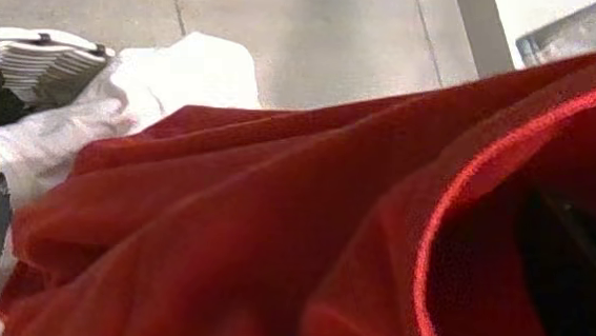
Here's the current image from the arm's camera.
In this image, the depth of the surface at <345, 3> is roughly 1272 millimetres.
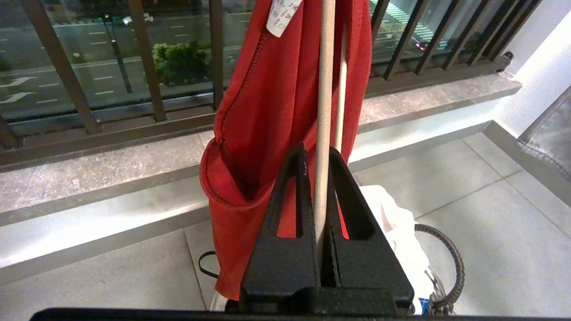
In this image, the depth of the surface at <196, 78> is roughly 652 millimetres.
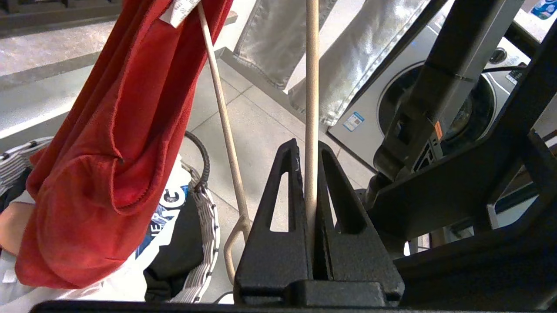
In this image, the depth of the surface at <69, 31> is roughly 720 millimetres.
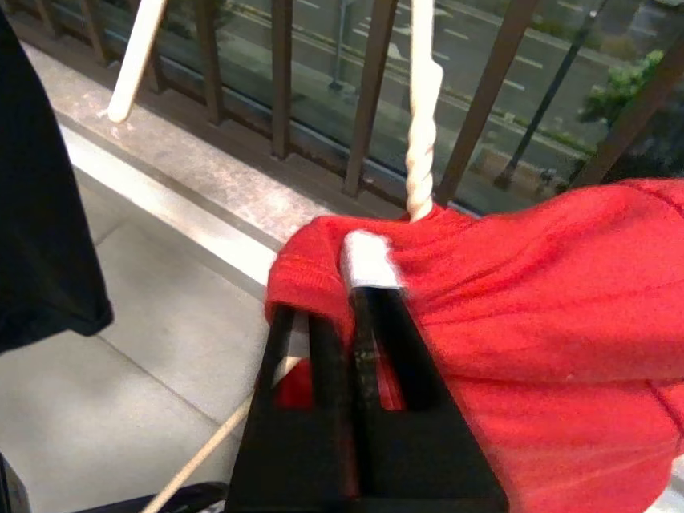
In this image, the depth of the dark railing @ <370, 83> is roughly 617 millimetres.
